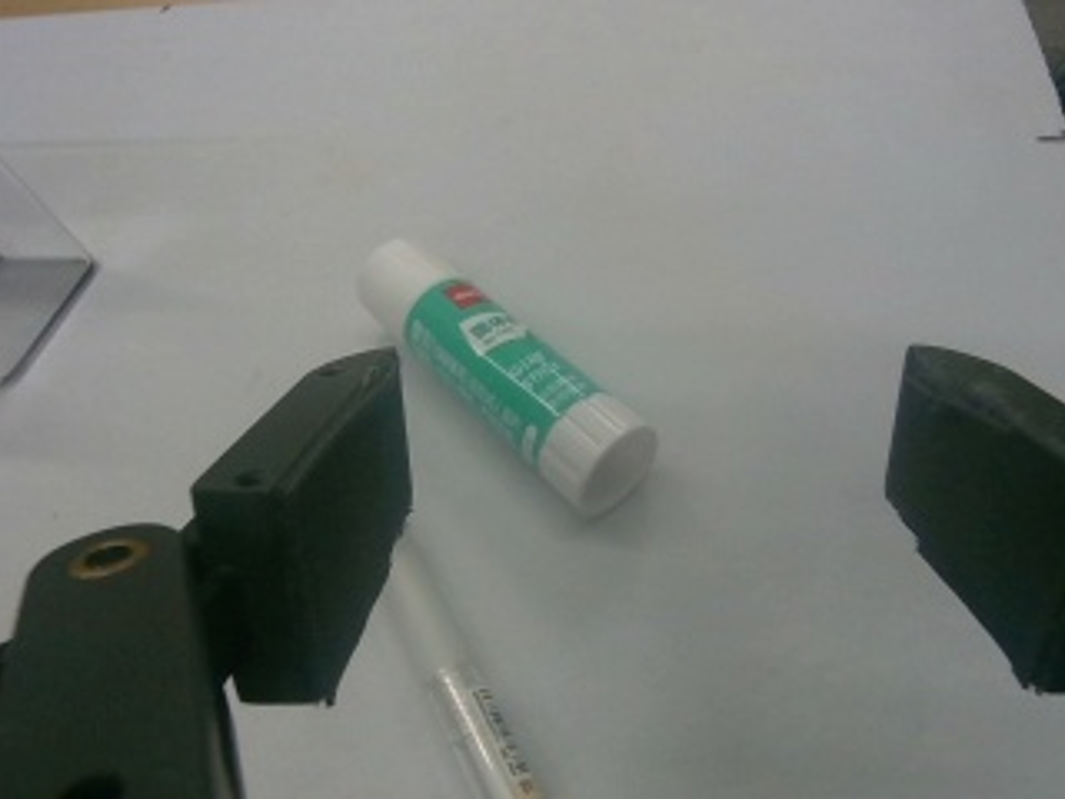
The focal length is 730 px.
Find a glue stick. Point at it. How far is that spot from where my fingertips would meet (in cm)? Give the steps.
Where the fingertips would meet: at (655, 441), depth ~ 11.2 cm
Glue stick: at (577, 434), depth ~ 15.9 cm
Forward = object depth - fingertip depth = 15.9 - 11.2 = 4.7 cm
Right of the fingertips ~ -1.3 cm
Down from the fingertips ~ 0.1 cm
Straight-line distance = sqrt(forward**2 + right**2 + down**2) = sqrt(4.7**2 + (-1.3)**2 + 0.1**2) = 4.9 cm
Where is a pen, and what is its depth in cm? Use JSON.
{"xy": [477, 734], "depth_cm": 14.3}
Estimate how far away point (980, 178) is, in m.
0.223
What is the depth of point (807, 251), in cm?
21.5
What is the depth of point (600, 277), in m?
0.220
